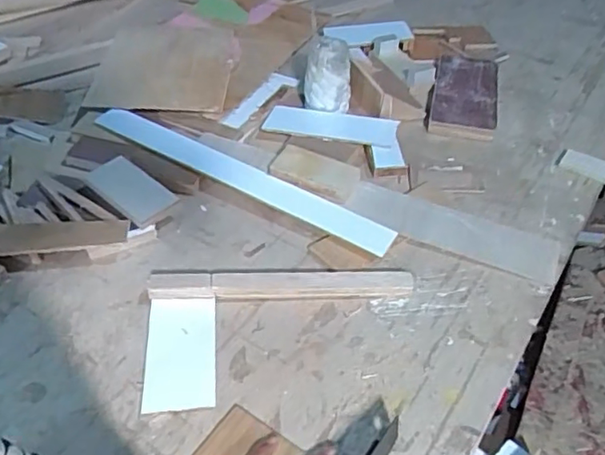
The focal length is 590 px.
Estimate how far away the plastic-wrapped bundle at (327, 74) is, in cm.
83.6
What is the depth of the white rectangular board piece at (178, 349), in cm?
56.6
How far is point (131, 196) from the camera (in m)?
0.70
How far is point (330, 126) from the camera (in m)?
0.80
